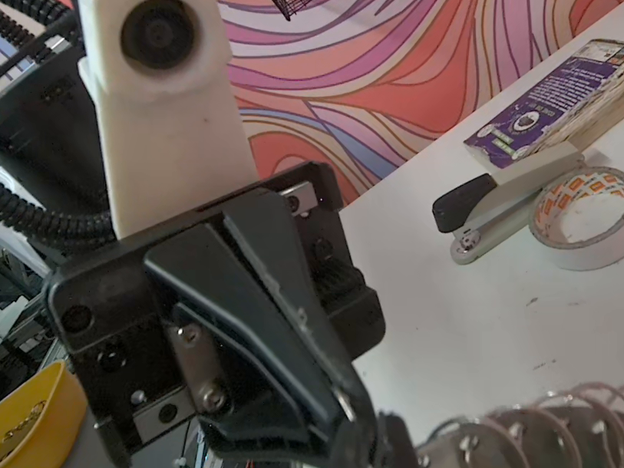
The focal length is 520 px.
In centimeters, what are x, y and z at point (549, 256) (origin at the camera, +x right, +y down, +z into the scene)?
(20.0, 1.7, 42.3)

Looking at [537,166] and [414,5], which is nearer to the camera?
[537,166]

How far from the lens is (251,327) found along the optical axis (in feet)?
0.425

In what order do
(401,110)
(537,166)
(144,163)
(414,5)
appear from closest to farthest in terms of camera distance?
(144,163) → (537,166) → (414,5) → (401,110)

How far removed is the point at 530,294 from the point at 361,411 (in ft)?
1.176

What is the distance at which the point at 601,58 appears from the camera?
521 millimetres

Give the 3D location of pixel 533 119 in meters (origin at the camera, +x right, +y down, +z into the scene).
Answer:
(0.242, -0.117, 0.530)

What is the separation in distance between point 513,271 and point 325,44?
1.275 feet

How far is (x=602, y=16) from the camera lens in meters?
0.668

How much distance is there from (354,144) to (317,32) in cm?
16.1

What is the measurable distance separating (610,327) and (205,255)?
1.060 ft

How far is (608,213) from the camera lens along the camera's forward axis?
1.320 ft

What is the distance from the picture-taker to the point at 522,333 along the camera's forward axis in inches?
15.91

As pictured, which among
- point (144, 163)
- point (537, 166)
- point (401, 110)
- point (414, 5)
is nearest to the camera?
point (144, 163)

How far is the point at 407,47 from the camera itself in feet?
2.233

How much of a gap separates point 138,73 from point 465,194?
382mm

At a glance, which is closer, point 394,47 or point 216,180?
point 216,180

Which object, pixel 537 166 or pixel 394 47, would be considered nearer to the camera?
pixel 537 166

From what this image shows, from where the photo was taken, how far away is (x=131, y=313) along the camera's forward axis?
0.160 meters

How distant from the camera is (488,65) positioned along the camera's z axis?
69.6 cm

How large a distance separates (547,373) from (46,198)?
330 mm

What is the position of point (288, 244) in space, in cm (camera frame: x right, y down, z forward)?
(-0.6, 0.2, 14.7)

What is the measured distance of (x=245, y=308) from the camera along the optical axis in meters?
0.134
